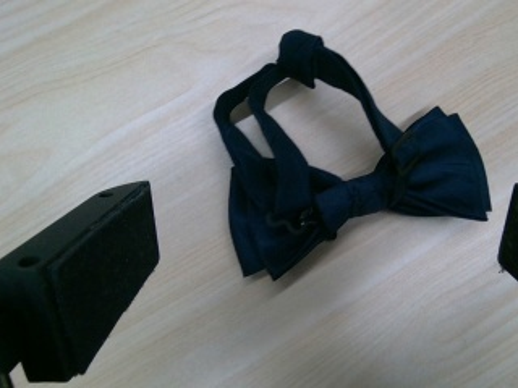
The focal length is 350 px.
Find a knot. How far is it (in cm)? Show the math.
Position in the image: (300, 44)
Endpoints: (293, 78), (304, 33)
Apparent span = sqrt((304 - 293)^2 + (78 - 33)^2) = 46 px
Real span: about 1.9 cm
Depth = focal length * real span / apparent span = 350 * 1.9 / 46 = 14.5 cm
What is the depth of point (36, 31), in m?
0.169
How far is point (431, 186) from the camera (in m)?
0.155
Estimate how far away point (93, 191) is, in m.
0.160
